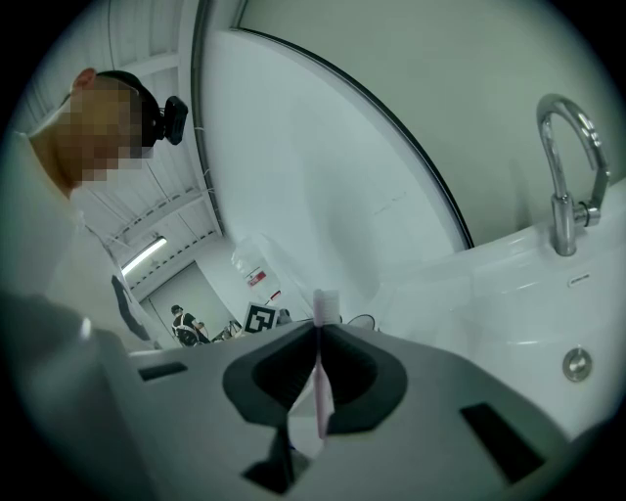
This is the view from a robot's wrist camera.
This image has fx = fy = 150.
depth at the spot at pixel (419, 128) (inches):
12
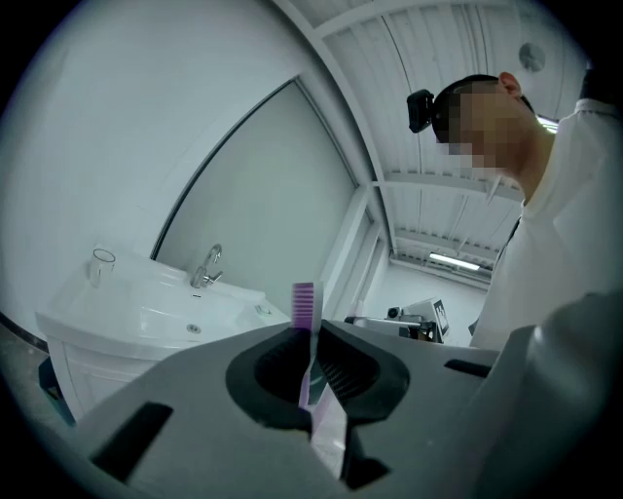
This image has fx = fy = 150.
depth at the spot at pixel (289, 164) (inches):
45
